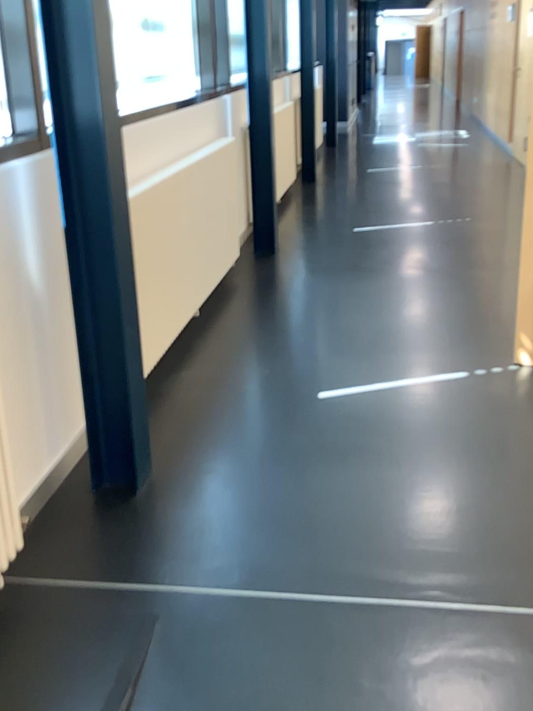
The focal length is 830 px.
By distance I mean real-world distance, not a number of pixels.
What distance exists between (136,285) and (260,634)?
1.59 metres

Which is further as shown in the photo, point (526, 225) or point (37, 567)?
point (526, 225)

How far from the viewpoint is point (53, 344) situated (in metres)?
2.62

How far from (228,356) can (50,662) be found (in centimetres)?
206

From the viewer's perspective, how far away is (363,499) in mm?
2683

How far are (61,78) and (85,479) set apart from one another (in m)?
1.29

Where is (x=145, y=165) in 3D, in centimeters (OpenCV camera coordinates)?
(-52, -81, 355)

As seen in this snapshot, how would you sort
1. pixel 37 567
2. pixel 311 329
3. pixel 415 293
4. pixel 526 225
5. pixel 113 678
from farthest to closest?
1. pixel 415 293
2. pixel 311 329
3. pixel 526 225
4. pixel 37 567
5. pixel 113 678

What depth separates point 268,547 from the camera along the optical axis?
2453 millimetres

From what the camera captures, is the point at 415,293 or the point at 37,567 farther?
the point at 415,293

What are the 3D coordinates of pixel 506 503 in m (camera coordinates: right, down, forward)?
(0.75, 0.46, 2.60)

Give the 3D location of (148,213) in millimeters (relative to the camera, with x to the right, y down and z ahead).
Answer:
(-491, -593, 3482)

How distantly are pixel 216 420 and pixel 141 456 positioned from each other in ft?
2.00

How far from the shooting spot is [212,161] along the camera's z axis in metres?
4.60

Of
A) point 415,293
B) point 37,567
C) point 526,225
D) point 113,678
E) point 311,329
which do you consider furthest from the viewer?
point 415,293

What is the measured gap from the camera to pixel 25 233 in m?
2.46

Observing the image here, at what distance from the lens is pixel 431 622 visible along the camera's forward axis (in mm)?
2106

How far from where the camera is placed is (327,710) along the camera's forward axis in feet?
6.17

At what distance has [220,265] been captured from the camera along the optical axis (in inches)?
188

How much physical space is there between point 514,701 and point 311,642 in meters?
0.49

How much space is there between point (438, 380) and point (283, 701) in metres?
1.92

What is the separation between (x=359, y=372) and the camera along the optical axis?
3.69 metres
